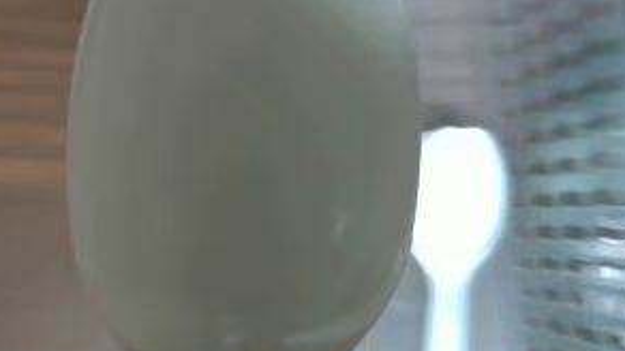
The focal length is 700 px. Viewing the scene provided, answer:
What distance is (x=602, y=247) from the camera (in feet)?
0.922

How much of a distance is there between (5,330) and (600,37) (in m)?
0.266

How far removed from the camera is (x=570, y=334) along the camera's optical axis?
0.302 metres

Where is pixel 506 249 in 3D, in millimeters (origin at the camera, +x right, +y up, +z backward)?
(90, -35, -337)

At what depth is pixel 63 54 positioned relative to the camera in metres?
0.301

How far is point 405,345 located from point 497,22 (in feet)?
0.501

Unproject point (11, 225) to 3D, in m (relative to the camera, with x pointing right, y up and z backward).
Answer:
(-0.132, -0.022, -0.291)

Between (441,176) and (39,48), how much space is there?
19.0cm

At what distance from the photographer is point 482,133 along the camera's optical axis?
33.7 cm

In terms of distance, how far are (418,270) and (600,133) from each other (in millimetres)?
98

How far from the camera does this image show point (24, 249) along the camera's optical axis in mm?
292

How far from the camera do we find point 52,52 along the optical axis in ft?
0.983

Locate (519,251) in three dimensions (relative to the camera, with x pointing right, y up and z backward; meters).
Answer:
(0.094, -0.036, -0.333)

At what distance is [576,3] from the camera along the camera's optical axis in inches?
11.23

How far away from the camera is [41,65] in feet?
0.979

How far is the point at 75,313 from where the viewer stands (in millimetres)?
294
